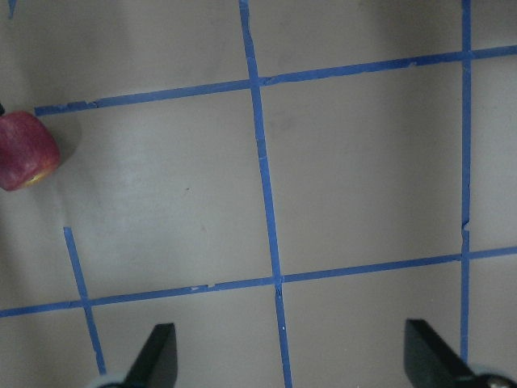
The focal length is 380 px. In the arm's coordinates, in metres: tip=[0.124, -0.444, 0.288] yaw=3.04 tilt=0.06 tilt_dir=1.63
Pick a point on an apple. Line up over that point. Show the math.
Apple: at (29, 151)
Where the gripper would land: (268, 201)
Error right in the picture ≈ -0.238 m
Error up in the picture ≈ 0.068 m
Picture right, in the arm's axes = (cos(yaw), sin(yaw)) = (cos(3.04), sin(3.04)) = (-0.995, 0.101)
Picture up, in the arm's axes = (-sin(yaw), cos(yaw)) = (-0.101, -0.995)
Move = error right × picture right + error up × picture up = -0.238 × (-0.995, 0.101) + 0.068 × (-0.101, -0.995) = (0.230, -0.092) m
Goal = tip + move = (0.124, -0.444) + (0.230, -0.092) = (0.354, -0.536) m
Length of the move = √(0.230² + (-0.092)²) = 0.248 m
Lined up before the move (within 0.02 m)? 0.248 ≥ 0.02, so no
